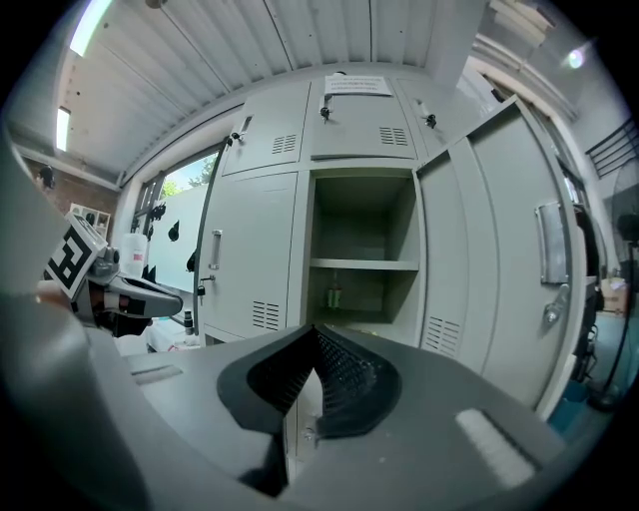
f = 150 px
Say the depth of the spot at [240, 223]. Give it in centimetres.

35.6

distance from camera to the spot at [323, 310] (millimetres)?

638

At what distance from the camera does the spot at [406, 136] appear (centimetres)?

28.9

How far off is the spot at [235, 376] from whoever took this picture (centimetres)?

3.9

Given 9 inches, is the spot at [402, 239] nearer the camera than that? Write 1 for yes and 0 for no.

0

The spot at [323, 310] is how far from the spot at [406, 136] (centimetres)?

67.9

